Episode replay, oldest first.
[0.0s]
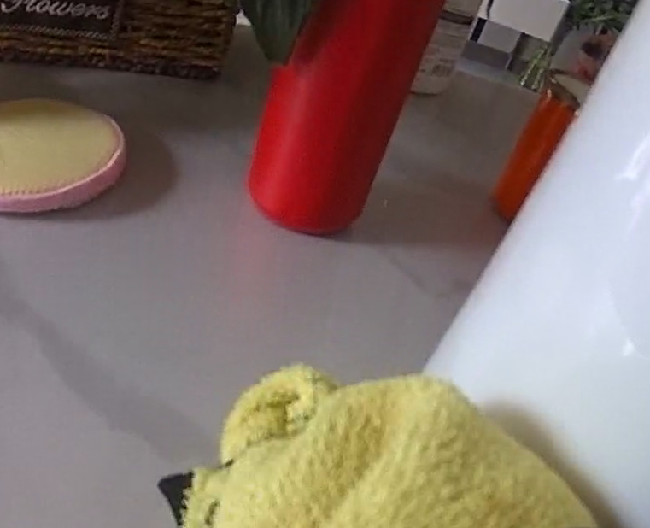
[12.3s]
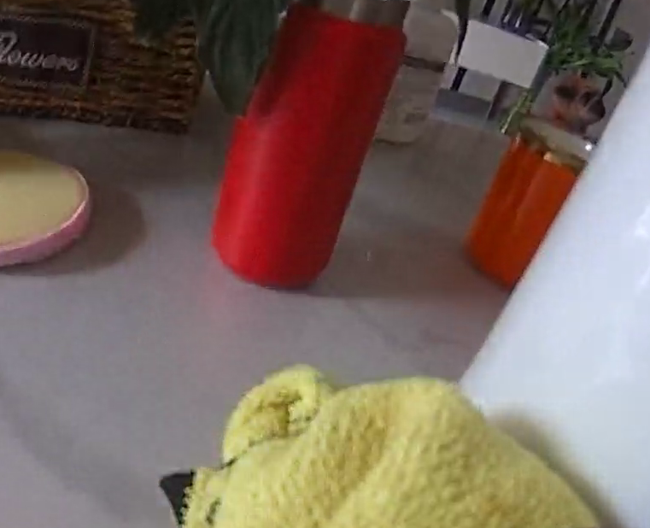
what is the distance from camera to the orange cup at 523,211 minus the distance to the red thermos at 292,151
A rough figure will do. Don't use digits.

eleven centimetres

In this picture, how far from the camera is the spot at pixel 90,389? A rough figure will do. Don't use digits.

twenty-five centimetres

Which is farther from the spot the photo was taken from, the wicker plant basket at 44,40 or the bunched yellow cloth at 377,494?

the wicker plant basket

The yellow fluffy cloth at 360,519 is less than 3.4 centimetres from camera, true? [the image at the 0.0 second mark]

no

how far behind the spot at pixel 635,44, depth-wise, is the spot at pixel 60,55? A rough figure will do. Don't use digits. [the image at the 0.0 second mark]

thirty-three centimetres

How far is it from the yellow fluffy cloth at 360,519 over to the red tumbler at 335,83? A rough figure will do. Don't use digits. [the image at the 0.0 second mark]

twenty-five centimetres

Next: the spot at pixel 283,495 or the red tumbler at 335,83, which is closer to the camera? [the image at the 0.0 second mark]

the spot at pixel 283,495

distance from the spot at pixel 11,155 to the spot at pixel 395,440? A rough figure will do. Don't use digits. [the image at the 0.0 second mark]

thirty centimetres

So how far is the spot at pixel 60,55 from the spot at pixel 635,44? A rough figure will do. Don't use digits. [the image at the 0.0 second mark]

forty-three centimetres

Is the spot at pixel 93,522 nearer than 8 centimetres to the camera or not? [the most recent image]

no

